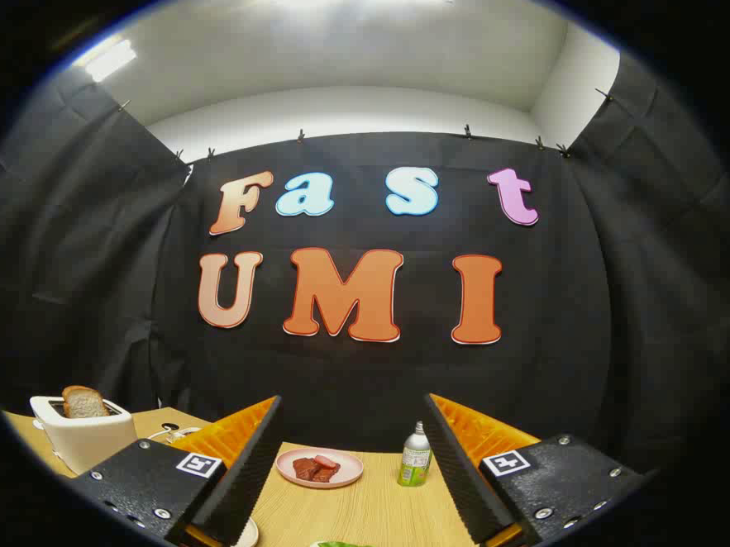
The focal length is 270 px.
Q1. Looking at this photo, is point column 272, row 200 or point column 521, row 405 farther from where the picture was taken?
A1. point column 272, row 200

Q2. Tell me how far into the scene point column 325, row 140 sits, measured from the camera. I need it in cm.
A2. 115.3

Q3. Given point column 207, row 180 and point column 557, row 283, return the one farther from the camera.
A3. point column 207, row 180

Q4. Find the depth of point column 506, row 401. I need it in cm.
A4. 64.6

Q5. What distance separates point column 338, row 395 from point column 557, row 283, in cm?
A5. 81.8

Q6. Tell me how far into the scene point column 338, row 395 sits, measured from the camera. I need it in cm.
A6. 72.6

